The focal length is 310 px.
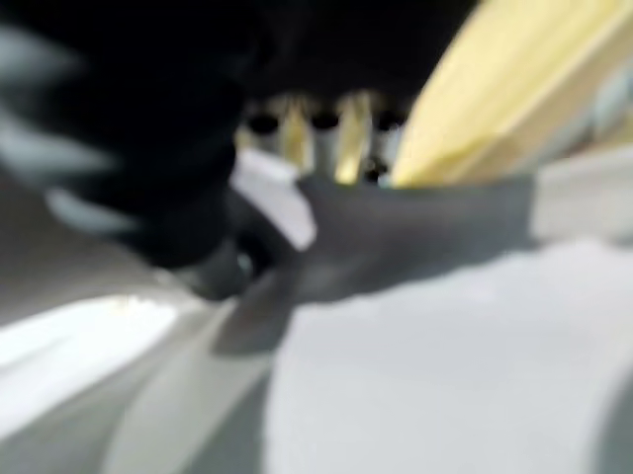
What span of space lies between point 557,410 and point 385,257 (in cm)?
6.3

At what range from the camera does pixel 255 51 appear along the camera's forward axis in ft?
0.18

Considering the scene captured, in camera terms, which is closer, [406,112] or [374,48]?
[374,48]

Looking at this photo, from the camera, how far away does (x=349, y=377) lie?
90mm

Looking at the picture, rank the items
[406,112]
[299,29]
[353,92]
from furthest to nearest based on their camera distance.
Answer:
1. [406,112]
2. [353,92]
3. [299,29]

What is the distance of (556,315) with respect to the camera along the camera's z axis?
0.323ft

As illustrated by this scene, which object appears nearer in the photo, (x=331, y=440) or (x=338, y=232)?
(x=331, y=440)

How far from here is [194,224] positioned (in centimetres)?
7.0

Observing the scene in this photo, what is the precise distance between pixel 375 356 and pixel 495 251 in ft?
0.20

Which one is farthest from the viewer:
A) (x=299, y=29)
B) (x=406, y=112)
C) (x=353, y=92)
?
(x=406, y=112)

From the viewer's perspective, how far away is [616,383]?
84mm

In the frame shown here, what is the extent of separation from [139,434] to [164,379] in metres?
0.02

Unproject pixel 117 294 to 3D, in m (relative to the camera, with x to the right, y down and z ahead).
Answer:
(-0.072, 0.017, 0.122)

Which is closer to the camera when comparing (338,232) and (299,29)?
(299,29)

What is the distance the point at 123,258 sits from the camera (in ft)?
0.36

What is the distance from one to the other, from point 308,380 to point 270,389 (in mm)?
11

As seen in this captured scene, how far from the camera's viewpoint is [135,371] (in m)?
0.11

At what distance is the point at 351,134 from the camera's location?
0.12 meters

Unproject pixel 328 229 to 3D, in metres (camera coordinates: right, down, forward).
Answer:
(0.010, -0.008, 0.114)

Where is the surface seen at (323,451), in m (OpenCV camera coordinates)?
(0.006, 0.050, 0.078)

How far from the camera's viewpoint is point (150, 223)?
0.06 meters

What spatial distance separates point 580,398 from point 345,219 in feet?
0.27

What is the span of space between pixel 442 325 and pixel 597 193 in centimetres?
8.3
